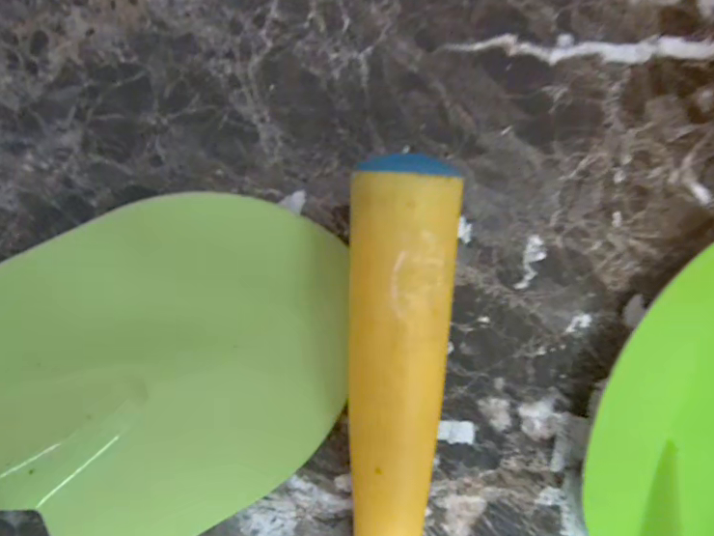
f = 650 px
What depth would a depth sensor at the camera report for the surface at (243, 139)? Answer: 17.7 cm.
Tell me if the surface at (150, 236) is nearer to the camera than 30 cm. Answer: Yes
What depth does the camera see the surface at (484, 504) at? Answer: The depth is 17.7 cm.
